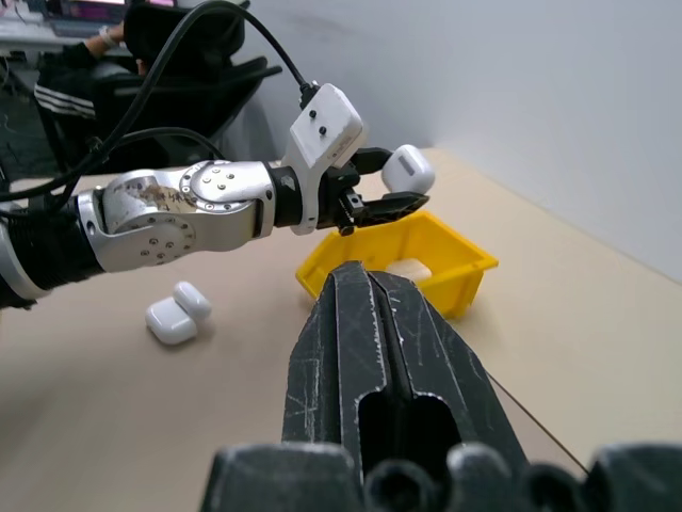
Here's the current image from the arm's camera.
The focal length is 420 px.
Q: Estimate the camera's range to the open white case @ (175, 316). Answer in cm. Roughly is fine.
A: 38
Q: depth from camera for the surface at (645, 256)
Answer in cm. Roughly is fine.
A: 60
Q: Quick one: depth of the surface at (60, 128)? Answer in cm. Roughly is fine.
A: 114
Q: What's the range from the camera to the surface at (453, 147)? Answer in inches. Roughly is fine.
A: 34
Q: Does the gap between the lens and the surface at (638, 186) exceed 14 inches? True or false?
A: true
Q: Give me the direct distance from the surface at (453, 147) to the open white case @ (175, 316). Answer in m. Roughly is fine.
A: 0.68
